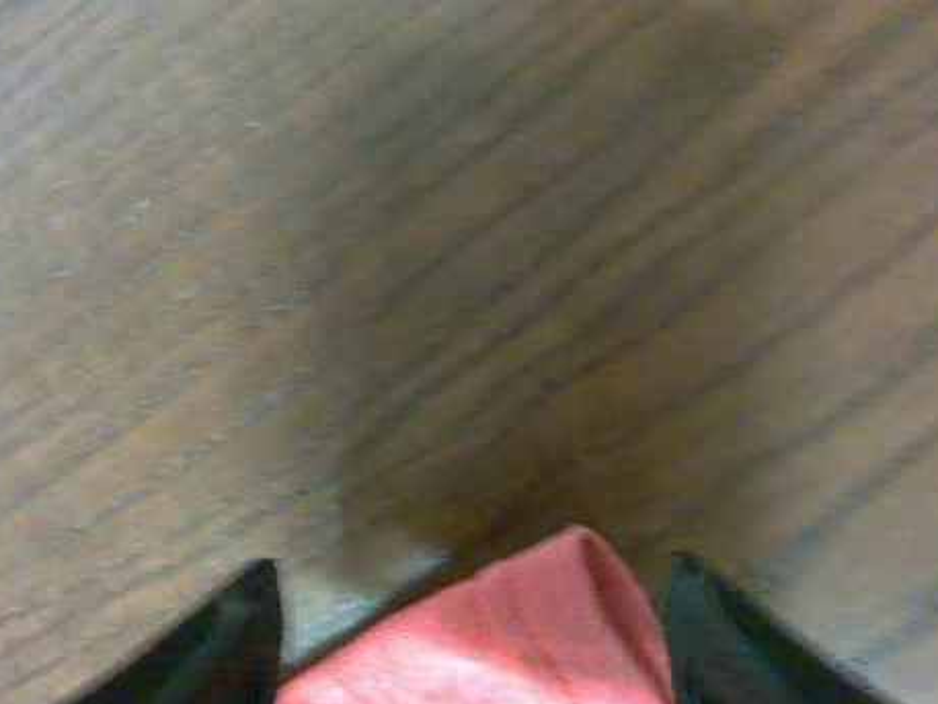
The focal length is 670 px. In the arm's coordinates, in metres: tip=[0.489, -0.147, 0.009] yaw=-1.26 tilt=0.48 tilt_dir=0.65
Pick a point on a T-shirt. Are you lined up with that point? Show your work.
T-shirt: pixel (495, 637)
Spot straight below the gripper: (479, 586)
Gap right in the picture ≈ 0.003 m
Gap up in the picture ≈ -0.007 m
Picture right, in the arm's axes = (cos(yaw), sin(yaw)) = (cos(-1.26), sin(-1.26)) = (0.306, -0.952)
Picture up, in the arm's axes = (-sin(yaw), cos(yaw)) = (0.952, 0.306)
Move = gap right × picture right + gap up × picture up = 0.003 × (0.306, -0.952) + (-0.007) × (0.952, 0.306) = (-0.006, -0.005) m
Target = tip + move = (0.489, -0.147) + (-0.006, -0.005) = (0.483, -0.152) m
Length of the move = √((-0.006)² + (-0.005)²) = 0.008 m
Lined up (within 0.02 m)? 0.008 < 0.02, so yes
